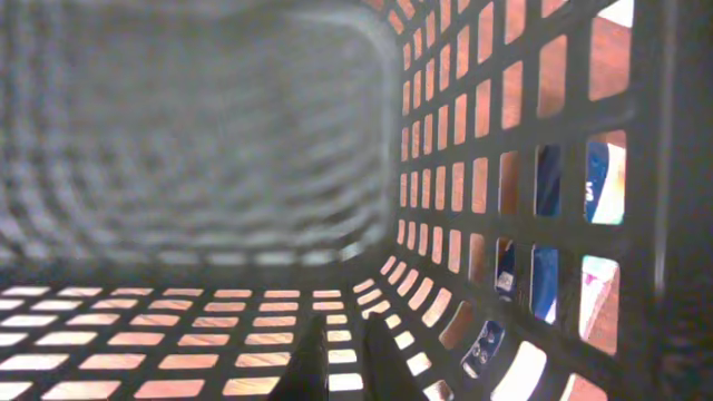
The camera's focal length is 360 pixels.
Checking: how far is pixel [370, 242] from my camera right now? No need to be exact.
30 centimetres.

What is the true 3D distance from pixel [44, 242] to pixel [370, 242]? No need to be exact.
26 centimetres.

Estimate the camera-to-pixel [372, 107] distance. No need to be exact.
30 centimetres.

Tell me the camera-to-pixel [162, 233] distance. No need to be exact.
29 centimetres.

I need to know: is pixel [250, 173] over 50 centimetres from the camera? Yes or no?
No.

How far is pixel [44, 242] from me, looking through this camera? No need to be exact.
28 centimetres.

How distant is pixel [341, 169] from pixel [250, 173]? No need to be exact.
7 centimetres.

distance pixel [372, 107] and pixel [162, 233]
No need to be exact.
20 centimetres.

